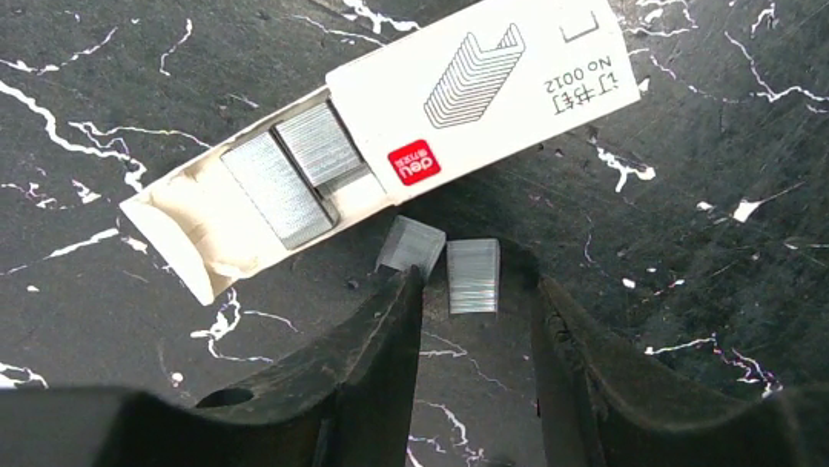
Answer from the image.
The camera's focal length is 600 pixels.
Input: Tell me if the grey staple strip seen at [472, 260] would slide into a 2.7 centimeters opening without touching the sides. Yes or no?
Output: yes
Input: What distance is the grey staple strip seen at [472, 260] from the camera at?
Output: around 14.9 centimeters
